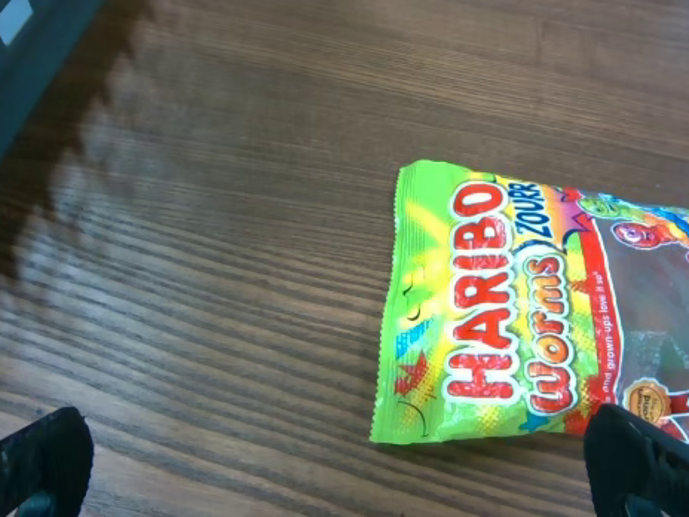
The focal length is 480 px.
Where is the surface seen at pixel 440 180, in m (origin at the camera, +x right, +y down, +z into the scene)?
(0.046, -0.038, 0.234)

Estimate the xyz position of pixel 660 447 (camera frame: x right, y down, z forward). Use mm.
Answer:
(50, 30, 76)

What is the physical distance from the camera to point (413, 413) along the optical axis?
0.17 m

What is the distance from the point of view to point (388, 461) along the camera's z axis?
0.19 m

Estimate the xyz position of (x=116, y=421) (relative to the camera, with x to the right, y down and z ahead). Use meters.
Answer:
(-0.089, 0.063, 0.186)

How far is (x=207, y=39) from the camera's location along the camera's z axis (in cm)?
29.1

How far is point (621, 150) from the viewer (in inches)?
10.98

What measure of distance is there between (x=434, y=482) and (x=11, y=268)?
0.20 metres

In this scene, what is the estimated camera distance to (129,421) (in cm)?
18.6

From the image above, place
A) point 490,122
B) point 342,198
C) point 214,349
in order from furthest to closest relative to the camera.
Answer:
point 490,122 → point 342,198 → point 214,349

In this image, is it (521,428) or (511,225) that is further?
(511,225)

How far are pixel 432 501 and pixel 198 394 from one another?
0.10 meters

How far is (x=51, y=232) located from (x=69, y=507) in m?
0.17

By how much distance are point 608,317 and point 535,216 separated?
51mm

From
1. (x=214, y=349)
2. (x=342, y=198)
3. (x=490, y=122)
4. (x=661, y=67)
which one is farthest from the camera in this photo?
(x=661, y=67)

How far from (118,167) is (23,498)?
19.7 centimetres

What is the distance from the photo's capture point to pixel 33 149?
0.791ft

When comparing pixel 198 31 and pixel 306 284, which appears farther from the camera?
pixel 198 31

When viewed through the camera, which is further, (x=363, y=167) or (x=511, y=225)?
(x=363, y=167)

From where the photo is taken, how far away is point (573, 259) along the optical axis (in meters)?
0.20

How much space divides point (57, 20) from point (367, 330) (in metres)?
0.22

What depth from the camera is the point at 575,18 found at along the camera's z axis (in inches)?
13.22

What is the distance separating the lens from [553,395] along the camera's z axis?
171mm
